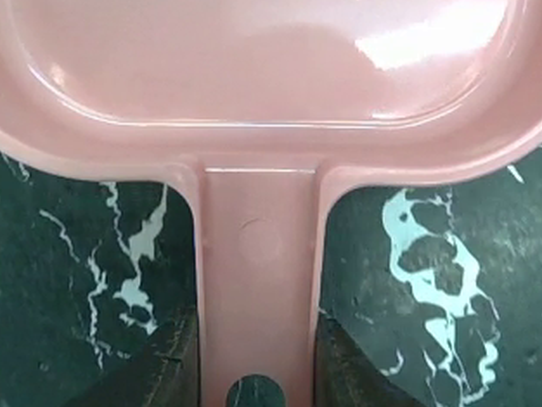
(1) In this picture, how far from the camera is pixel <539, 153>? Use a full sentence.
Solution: The depth of pixel <539, 153> is 8 in.
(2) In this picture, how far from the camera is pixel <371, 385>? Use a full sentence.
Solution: The depth of pixel <371, 385> is 4 in.
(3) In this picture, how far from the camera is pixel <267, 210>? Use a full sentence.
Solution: The depth of pixel <267, 210> is 5 in.
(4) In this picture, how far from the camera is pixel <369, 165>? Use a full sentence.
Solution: The depth of pixel <369, 165> is 5 in.
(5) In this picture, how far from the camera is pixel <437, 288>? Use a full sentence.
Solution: The depth of pixel <437, 288> is 8 in.
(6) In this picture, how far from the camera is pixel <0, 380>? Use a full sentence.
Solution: The depth of pixel <0, 380> is 9 in.
